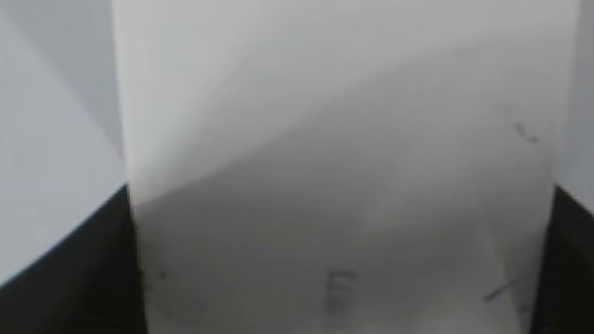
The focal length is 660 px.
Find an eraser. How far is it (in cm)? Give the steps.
Position in the image: (340, 43)
Edge pixels: (125, 148), (555, 148)
Apparent size = 555 - 125 = 430 px
Real size ≈ 6.0 cm
Depth = focal length × real size / apparent size = 660 × 6.0 / 430 = 9.2 cm
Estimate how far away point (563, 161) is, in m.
0.13
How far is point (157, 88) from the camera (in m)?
0.09
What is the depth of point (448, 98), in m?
0.09
